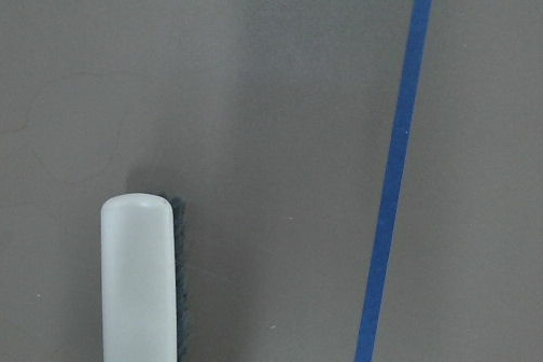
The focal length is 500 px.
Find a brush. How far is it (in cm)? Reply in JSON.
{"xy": [138, 349], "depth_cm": 26.9}
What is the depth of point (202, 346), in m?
0.309
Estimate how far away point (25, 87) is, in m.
0.313
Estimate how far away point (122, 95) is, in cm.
30.7
